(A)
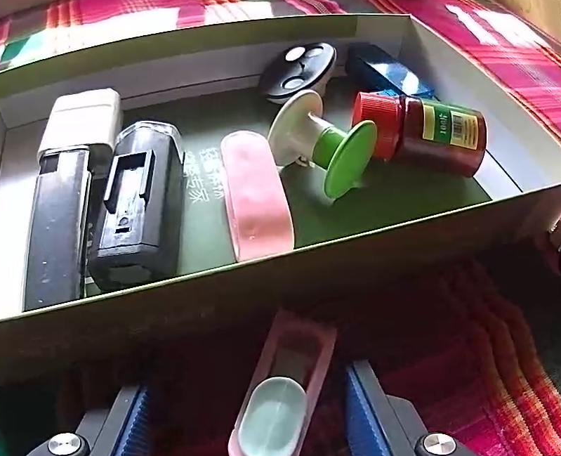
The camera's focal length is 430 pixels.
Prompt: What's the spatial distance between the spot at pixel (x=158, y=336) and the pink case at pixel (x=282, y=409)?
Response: 0.043 m.

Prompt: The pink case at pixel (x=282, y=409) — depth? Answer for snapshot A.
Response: 0.098 m.

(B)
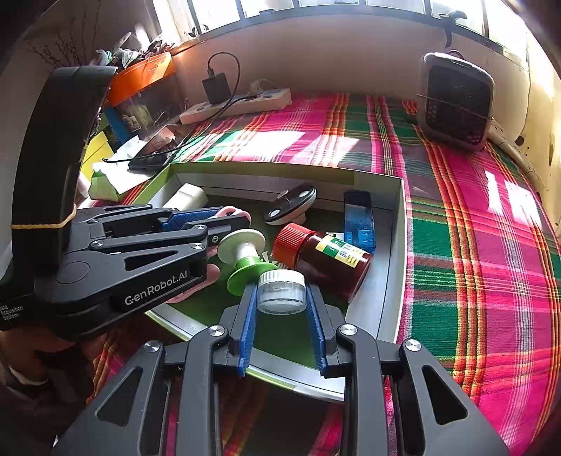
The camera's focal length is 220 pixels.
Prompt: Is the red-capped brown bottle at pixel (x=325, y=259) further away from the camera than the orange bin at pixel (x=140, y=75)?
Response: No.

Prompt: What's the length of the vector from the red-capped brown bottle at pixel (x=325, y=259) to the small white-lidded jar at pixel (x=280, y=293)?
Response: 0.030 m.

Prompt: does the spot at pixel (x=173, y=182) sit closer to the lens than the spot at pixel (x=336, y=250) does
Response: No.

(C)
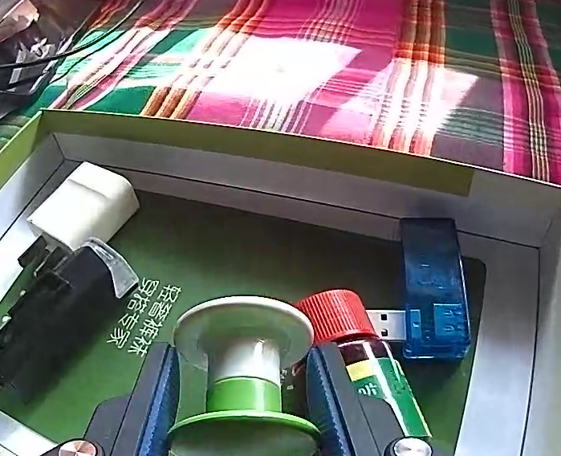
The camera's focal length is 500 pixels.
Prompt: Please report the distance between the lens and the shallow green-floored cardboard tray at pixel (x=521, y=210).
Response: 0.171 m.

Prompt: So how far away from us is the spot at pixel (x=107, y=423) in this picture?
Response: 0.086 m.

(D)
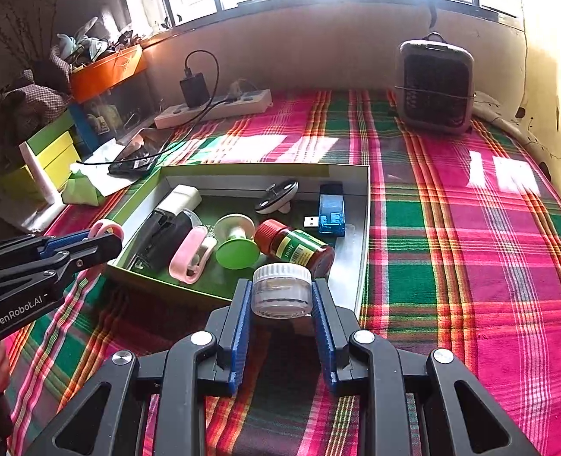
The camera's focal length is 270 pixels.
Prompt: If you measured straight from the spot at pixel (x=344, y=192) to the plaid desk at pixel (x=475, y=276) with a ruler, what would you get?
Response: 0.145 m.

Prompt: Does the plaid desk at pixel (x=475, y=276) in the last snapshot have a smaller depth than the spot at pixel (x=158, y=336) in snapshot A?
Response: No.

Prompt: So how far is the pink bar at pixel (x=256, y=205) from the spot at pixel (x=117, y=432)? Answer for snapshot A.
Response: 0.081 m.

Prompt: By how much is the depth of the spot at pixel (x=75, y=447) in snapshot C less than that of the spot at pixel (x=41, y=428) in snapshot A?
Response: 0.029 m.

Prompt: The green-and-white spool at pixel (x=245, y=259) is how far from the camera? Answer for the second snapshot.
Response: 0.129 m.

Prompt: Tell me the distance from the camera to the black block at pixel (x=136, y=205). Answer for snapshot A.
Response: 0.134 m.

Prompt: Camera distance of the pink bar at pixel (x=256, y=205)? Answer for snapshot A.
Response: 0.136 m.

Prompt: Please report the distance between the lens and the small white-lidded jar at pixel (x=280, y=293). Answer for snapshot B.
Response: 0.108 m.

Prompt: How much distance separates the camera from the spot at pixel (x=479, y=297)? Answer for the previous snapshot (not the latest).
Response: 0.172 m.

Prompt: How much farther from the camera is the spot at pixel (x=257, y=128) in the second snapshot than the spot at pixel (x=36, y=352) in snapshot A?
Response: 0.211 m.

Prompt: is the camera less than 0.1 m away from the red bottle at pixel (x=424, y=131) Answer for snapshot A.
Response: No.

